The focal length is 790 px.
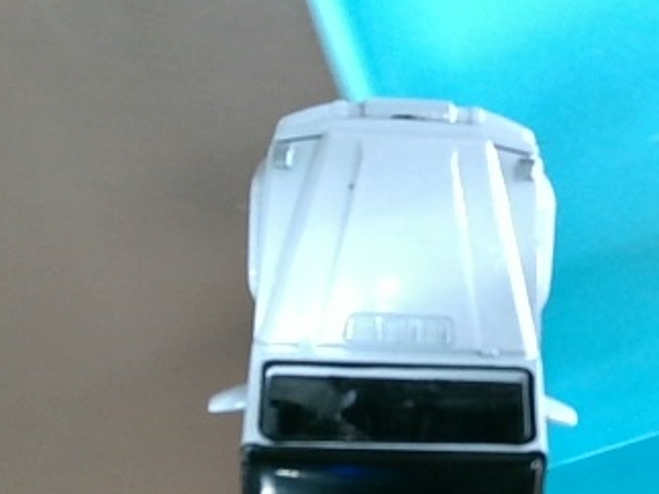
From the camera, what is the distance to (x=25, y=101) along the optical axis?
36.3 centimetres

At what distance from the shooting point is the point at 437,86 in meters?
0.346

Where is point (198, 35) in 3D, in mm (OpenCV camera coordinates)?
(-54, -89, 349)

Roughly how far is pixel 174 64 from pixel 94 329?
13.2 cm

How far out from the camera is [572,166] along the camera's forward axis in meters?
0.351

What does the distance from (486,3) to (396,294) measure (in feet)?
0.793

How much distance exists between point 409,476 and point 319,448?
14 mm

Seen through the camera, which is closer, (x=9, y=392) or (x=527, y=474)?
(x=527, y=474)

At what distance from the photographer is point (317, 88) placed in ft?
1.152

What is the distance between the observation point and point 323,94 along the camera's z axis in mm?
352

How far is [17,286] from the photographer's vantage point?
38.9 cm

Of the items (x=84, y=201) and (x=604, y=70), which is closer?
(x=604, y=70)

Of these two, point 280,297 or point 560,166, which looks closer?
point 280,297

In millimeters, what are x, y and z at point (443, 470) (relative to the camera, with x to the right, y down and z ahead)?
(17, 34, 117)

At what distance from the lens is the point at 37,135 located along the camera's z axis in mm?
367

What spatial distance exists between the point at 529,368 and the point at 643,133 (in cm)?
25.7

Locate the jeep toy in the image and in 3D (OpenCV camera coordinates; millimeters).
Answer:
(394,266), at (11, 3, 127)

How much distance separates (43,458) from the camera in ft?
1.365
